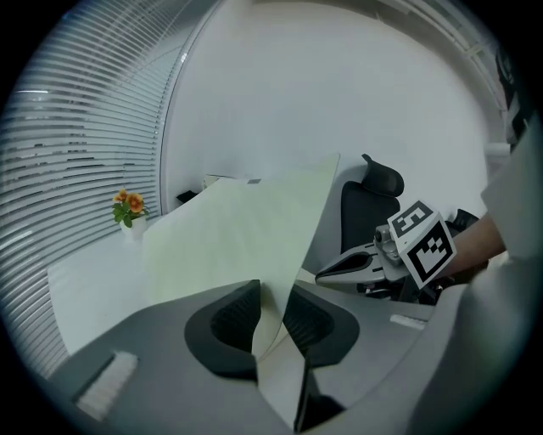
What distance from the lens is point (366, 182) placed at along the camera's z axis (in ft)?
1.473

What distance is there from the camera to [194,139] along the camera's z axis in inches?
22.09

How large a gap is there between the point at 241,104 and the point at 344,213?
2.500 ft

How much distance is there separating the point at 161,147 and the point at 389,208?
1052 mm

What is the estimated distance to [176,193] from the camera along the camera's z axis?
0.543 metres

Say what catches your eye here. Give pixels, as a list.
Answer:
- thin lid (237, 238)

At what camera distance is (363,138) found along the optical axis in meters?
0.523

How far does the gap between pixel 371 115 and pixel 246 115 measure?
68.3 cm

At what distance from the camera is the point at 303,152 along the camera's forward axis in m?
0.600

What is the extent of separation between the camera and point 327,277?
16.3cm

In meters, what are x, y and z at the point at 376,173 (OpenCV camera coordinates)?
(0.440, -0.178, 0.432)

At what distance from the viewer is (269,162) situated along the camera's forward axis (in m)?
0.639

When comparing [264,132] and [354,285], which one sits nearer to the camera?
[354,285]

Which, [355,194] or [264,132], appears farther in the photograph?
[264,132]

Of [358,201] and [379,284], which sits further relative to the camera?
[358,201]

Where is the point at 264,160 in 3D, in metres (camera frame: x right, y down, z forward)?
(-0.037, -0.296, 0.640)

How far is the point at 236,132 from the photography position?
61.7 centimetres

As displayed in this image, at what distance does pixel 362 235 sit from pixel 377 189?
0.215m
